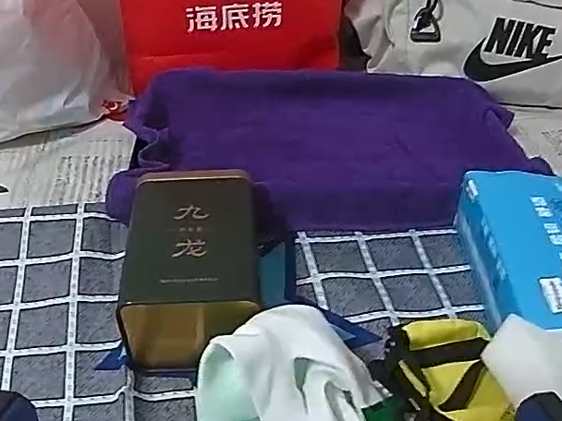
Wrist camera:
Suppose I rotate this shot 90° clockwise to make it portrait. Will the tissue pack sit higher or lower in the frame than the glove?
Lower
Scanning this photo from bottom to top, which of the glove or the tissue pack do you reach last?
The tissue pack
To put the tissue pack on the opposite side of the glove in the camera's view, should it be moved right or left?
Left
Going from the top of the image toward the bottom, which do you get to later: the tissue pack or the glove?
The glove
